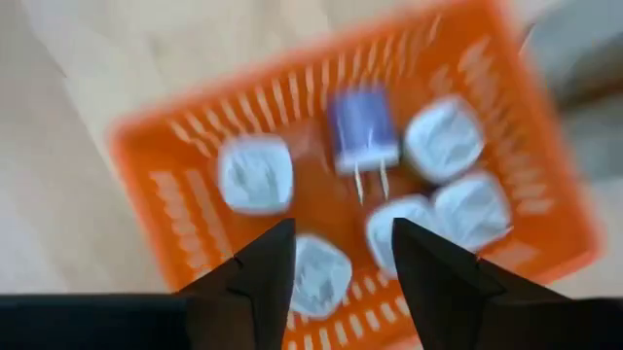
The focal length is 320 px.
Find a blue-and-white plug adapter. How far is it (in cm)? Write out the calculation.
Pixel: (366, 147)
Endpoints: (334, 148), (397, 140)
Span in the image = √((397 − 334)² + (148 − 140)²) = 64 px
True span ≈ 2.8 cm
Depth = focal length × true span ÷ span in the image = 320 × 2.8 ÷ 64 = 14.0 cm
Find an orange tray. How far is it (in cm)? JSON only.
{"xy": [440, 52], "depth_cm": 14.5}
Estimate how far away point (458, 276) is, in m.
0.066
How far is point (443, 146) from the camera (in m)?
0.135
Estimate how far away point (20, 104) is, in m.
0.161
